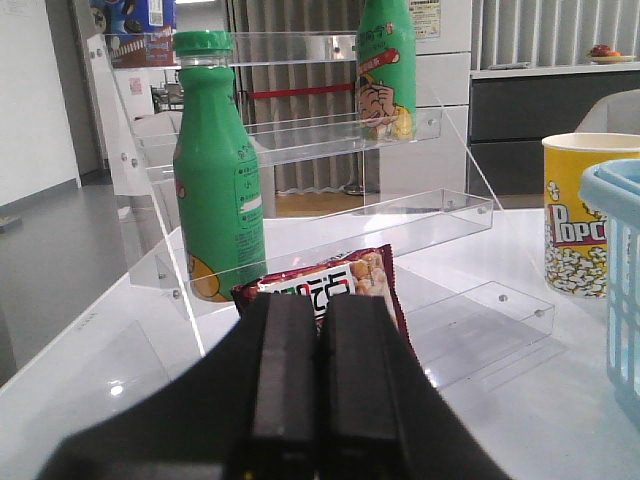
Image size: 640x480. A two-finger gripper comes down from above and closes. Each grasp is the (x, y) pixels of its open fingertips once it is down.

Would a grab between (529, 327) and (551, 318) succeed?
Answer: Yes

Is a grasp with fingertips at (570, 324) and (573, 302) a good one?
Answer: No

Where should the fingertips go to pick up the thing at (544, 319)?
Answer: [[520, 330], [560, 315]]

